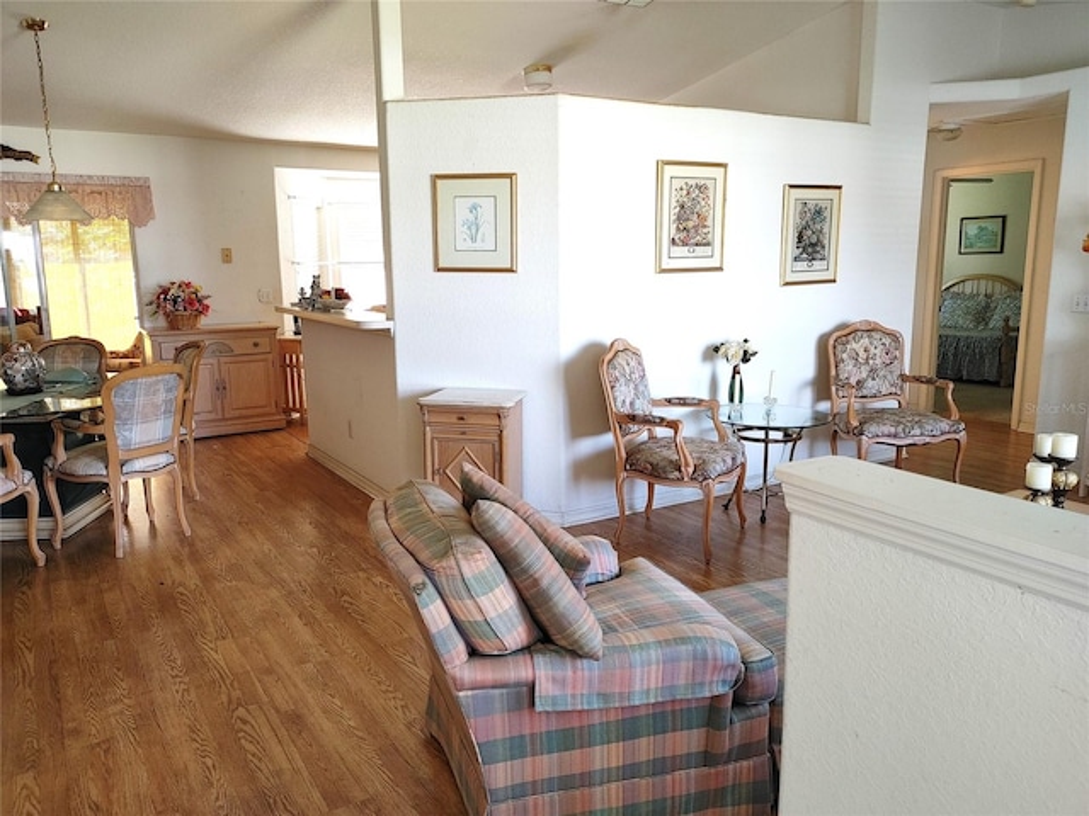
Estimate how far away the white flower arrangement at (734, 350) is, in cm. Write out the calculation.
Opposite edges: (712, 354), (757, 350)
Actual size ≈ 25.9 cm
Apparent size = sqrt((757 - 712)^2 + (354 - 350)^2) = 45 px
Focal length ≈ 790 px
Depth = focal length * actual size / apparent size = 790 * 25.9 / 45 = 454.7 cm
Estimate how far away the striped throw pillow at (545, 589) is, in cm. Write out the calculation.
Opposite edges: (489, 500), (592, 659)
Actual size ≈ 43.2 cm
Apparent size = sqrt((592 - 489)^2 + (659 - 500)^2) = 189 px
Depth = focal length * actual size / apparent size = 790 * 43.2 / 189 = 180.6 cm
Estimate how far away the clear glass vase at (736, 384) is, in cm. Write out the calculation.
Opposite edges: (736, 363), (736, 404)
Actual size ≈ 23.5 cm
Apparent size = 404 - 363 = 41 px
Depth = focal length * actual size / apparent size = 790 * 23.5 / 41 = 452.8 cm
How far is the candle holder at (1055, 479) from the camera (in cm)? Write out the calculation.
Opposite edges: (1025, 482), (1079, 482)
Actual size ≈ 18.0 cm
Apparent size = 1079 - 1025 = 54 px
Depth = focal length * actual size / apparent size = 790 * 18.0 / 54 = 263.3 cm
